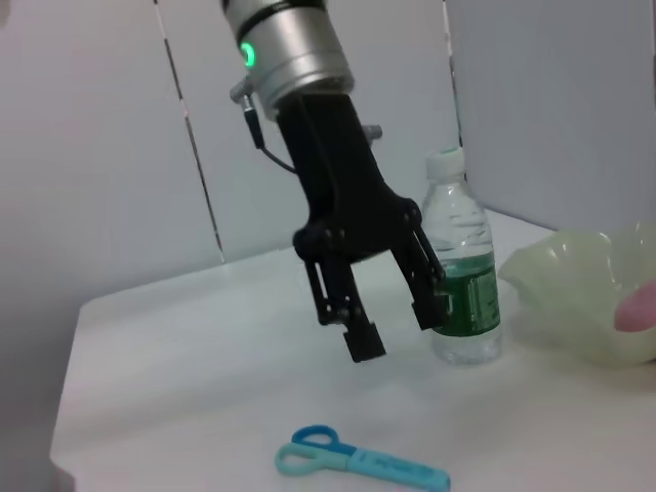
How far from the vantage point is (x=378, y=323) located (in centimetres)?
62.9

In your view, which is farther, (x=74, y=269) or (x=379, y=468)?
(x=74, y=269)

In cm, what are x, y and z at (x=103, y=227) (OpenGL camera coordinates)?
(-32.2, 2.8, -86.7)

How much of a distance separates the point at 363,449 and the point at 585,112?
0.47 metres

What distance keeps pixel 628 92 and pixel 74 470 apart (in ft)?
2.00

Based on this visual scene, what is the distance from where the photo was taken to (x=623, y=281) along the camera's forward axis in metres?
0.59

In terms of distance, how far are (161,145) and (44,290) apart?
258mm

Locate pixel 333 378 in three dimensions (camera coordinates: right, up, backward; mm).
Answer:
(-1, -114, -538)

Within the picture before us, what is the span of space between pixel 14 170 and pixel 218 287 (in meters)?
0.30

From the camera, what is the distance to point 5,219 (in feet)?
2.72

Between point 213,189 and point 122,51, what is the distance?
215 mm

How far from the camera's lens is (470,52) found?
0.90 m

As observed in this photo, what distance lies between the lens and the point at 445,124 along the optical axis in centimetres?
97.8

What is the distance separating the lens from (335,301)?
362mm

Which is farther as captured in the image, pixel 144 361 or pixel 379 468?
pixel 144 361

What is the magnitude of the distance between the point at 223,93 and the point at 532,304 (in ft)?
1.77

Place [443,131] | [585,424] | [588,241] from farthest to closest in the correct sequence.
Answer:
[443,131] > [588,241] > [585,424]

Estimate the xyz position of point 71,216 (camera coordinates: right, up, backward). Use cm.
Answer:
(-35.9, 4.2, -85.1)

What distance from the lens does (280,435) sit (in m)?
0.47

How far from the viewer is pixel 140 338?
696 millimetres

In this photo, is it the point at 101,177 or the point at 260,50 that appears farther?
the point at 101,177

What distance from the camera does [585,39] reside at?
0.67 m

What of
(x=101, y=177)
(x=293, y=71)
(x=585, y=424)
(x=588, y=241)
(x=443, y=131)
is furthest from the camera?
(x=443, y=131)
